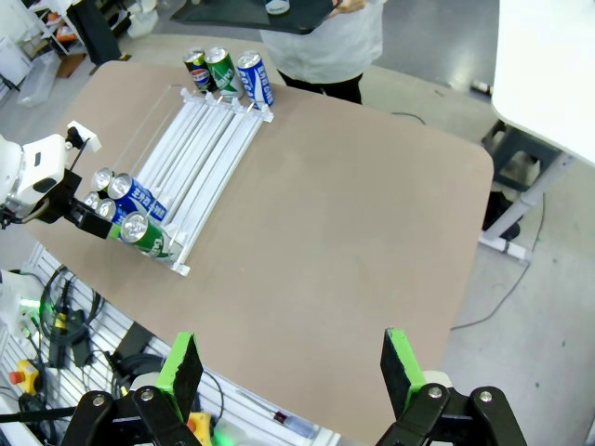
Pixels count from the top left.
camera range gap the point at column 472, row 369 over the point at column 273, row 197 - 61 cm.
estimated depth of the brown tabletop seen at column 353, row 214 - 60 cm.
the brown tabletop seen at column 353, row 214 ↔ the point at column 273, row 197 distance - 15 cm.
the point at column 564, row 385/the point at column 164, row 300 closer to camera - The point at column 164, row 300.
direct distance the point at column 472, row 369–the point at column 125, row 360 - 132 cm.
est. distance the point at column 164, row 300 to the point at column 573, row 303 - 175 cm.
